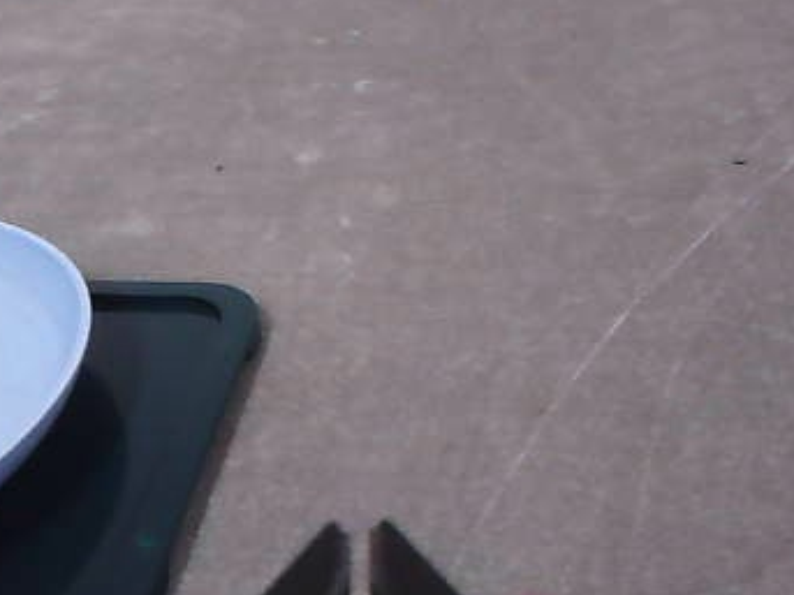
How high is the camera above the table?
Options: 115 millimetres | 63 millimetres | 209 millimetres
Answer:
209 millimetres
